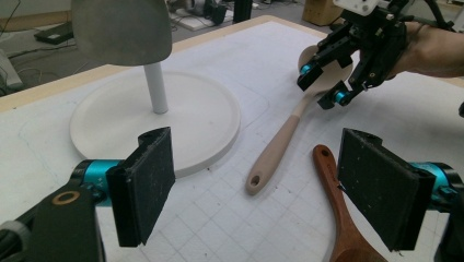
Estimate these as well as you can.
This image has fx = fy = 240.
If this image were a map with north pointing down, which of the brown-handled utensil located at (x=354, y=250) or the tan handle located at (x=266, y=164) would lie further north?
The brown-handled utensil
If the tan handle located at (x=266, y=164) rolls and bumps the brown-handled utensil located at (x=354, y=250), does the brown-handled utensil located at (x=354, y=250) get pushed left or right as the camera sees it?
Right
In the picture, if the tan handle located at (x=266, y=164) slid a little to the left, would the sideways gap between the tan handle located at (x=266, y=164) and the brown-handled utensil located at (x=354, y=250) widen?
Yes
